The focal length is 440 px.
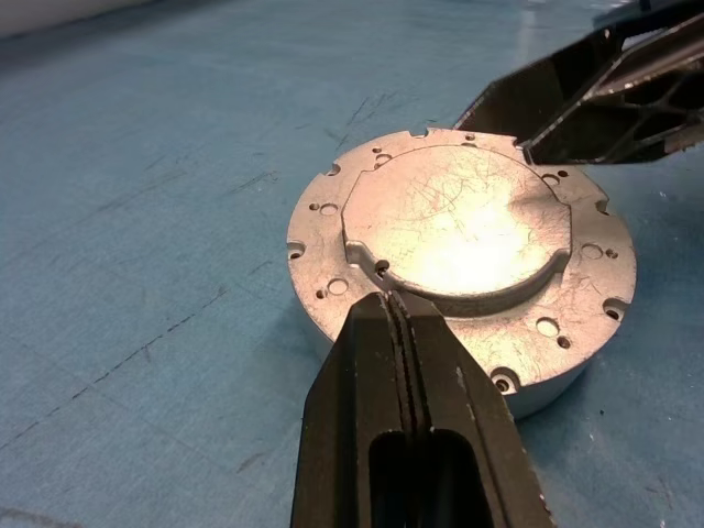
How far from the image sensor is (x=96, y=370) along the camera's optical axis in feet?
0.46

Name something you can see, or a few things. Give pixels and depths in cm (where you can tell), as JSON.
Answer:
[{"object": "housing", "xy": [329, 331]}, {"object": "lid", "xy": [462, 237], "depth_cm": 11.6}]

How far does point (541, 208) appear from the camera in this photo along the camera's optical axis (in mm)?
122

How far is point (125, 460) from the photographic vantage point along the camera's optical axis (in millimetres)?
120

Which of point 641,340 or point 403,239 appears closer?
point 403,239

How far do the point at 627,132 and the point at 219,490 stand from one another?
0.14 m

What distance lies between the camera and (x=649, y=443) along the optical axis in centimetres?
11.8

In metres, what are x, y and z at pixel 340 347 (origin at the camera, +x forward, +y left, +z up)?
(0.078, 0.002, -0.014)

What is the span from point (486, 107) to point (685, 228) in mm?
106

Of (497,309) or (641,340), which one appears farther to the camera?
(641,340)

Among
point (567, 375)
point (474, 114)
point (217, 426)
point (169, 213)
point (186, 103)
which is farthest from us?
point (186, 103)

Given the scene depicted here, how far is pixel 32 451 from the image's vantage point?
123mm

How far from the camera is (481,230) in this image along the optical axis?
0.12m

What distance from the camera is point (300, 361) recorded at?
0.14 meters

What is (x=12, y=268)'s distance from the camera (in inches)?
7.06

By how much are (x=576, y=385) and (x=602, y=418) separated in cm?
1.1

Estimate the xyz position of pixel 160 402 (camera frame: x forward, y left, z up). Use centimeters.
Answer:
(13.2, 6.0, -4.1)

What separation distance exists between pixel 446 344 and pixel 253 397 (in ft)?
0.26
